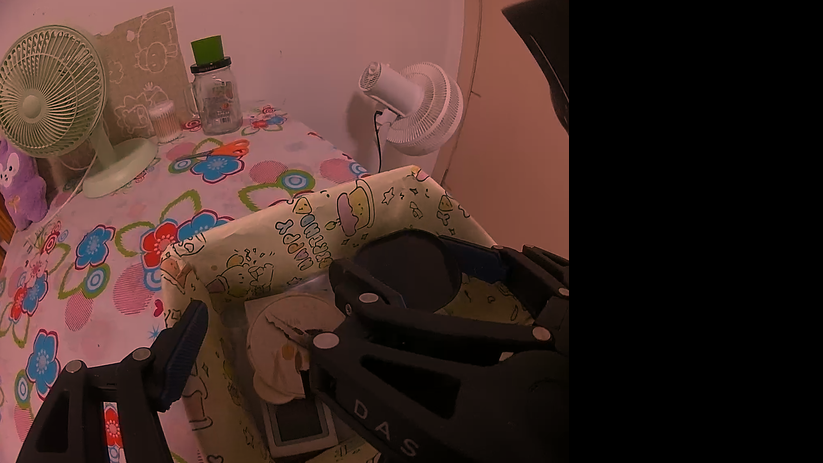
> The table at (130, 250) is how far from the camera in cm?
26.4
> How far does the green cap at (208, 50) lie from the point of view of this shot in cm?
32.0
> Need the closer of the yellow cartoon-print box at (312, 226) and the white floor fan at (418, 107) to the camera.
yellow cartoon-print box
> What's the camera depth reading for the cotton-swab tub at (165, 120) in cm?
41.3
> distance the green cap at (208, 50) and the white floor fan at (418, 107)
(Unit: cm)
51.5
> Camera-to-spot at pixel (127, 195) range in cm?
33.9
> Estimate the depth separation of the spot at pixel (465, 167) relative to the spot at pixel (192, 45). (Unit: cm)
59.8
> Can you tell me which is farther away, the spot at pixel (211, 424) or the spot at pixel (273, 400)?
spot at pixel (273, 400)
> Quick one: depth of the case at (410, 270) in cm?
13.1
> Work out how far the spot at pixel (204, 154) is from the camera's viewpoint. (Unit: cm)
39.0
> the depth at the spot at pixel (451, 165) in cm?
98.4
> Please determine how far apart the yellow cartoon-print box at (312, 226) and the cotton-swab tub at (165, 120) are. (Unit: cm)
41.1
